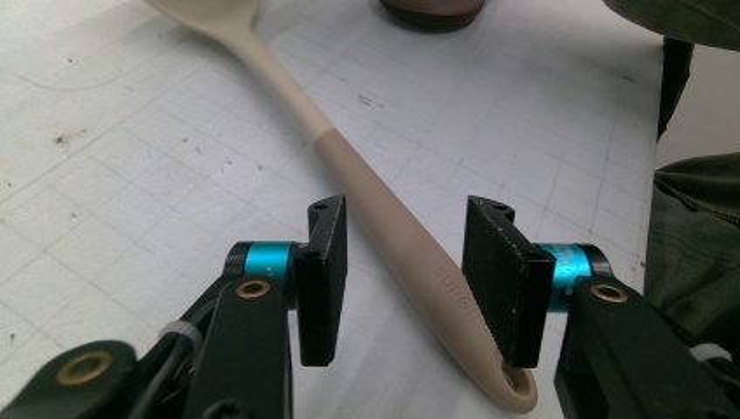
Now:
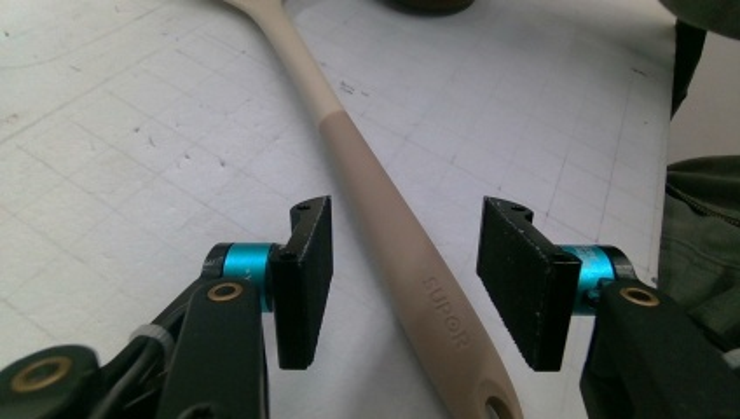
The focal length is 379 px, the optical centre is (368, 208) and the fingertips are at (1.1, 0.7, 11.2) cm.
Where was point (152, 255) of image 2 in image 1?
[207, 246]
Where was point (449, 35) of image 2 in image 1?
[453, 51]
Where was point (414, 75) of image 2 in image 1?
[423, 87]
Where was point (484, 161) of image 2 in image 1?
[488, 162]
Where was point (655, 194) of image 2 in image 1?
[644, 189]
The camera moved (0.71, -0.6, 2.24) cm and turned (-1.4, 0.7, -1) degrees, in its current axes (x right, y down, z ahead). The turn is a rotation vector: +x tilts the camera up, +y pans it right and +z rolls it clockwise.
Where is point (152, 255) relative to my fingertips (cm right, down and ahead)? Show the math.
In image 1: (207, 246)
Lens distortion: small
Without the rotation = (207, 246) rotated by (1.4, -0.7, 1) degrees = (201, 234)
Parallax in x = 201 - 152 = 49 px
Pixels from centre = 201 - 368 = -167 px
Depth = (focal length * move right - pixels from centre * move ahead) / parallax = (379 * 0.71 - (-167) * 2.24) / 49 = (269.09 - (-374.08)) / 49 = 643.17 / 49 = 13.1 cm
Right of the camera = (x - centre x) * depth / focal length = (152 - 368) * 13.1 / 379 = -7.5 cm
Down from the camera = (y - centre y) * depth / focal length = (255 - 208) * 13.1 / 379 = 1.6 cm
From the fingertips = (right, down, depth) - fingertips = (-7.5, 1.6, 13.1) - (1.1, 0.7, 11.2) = (-8.6, 0.9, 1.9) cm
Between the fingers? no
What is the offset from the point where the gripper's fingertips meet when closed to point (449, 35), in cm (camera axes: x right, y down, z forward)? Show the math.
In image 1: (453, 51)
Lens distortion: small
Without the rotation = (453, 51) rotated by (1.4, -0.7, 1) degrees = (452, 42)
Parallax in y = 42 - 35 = 7 px, too small to triangulate
Depth ~ 23.6 cm
Right of the camera = (x - centre x) * depth / focal length = (449 - 368) * 23.6 / 379 = 5.0 cm
Down from the camera = (y - centre y) * depth / focal length = (35 - 208) * 23.6 / 379 = -10.8 cm
From the fingertips = (right, down, depth) - fingertips = (5.0, -10.8, 23.6) - (1.1, 0.7, 11.2) = (3.9, -11.5, 12.4) cm
Between the fingers? no
